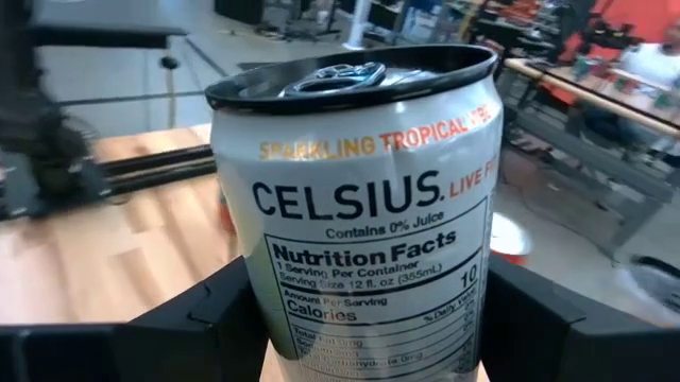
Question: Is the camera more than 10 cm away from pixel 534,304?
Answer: Nope

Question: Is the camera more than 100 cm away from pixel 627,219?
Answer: Yep

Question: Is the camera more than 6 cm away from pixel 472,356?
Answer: Yep

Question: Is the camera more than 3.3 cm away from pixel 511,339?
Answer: Yep

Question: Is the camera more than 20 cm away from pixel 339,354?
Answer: Nope

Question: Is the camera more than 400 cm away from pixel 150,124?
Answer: Nope

